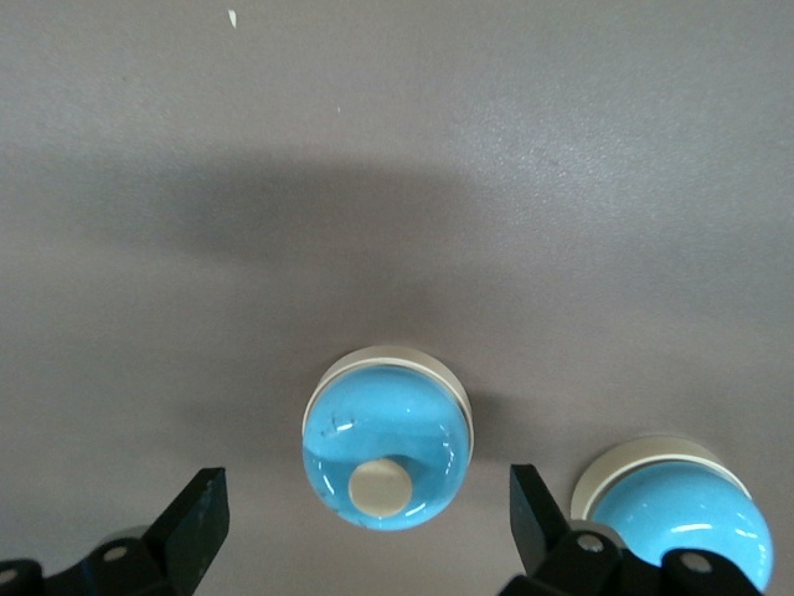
Distance from the end of the fingers to the bell at (x=386, y=453), please. Measure in mm. If it isn't there, say unknown.
About 19 mm.
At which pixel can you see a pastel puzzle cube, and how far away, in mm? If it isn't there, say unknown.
unknown
